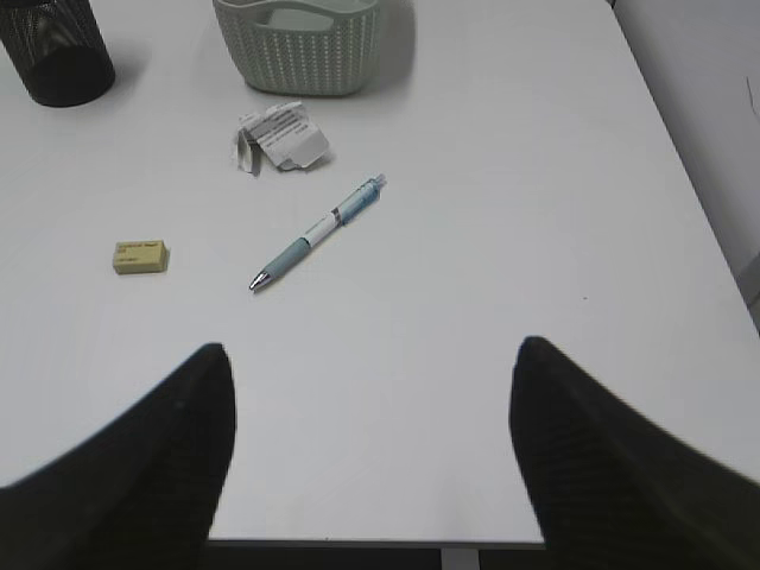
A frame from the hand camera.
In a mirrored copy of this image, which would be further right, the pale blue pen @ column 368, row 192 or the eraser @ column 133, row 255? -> the eraser
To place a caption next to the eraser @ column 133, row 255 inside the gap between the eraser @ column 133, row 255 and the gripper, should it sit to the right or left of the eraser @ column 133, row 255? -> right
